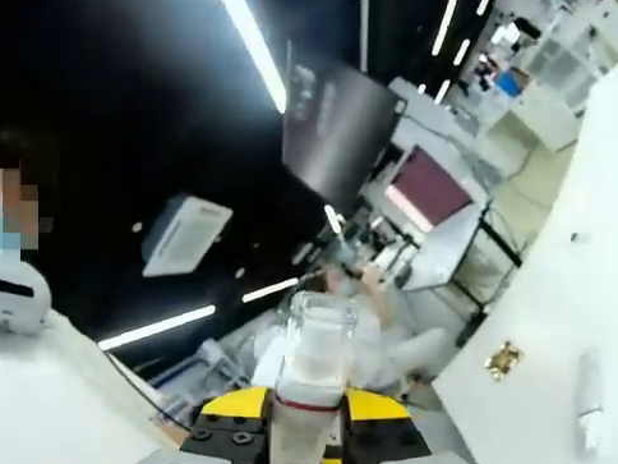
### distance camera the pale bottle located at column 308, row 387
Give it in millimetres. Just the number.
88

### The gold packet located at column 502, row 359 from the pale bottle located at column 308, row 387, distance? Give it in millimetres. Just the number.
432

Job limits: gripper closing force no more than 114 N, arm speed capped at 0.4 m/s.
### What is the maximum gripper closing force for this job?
114 N

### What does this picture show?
A tilted view of a lab-like room with white tables, screens and strip lights on a dark ceiling, with a clear container held in a gripper in front and a person in pale clothes behind it.

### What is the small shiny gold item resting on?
A white table

### How far into the scene is the gold packet located at column 502, row 359, counting from the camera? Give it in millimetres. Just the number.
330

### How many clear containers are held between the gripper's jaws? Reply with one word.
One

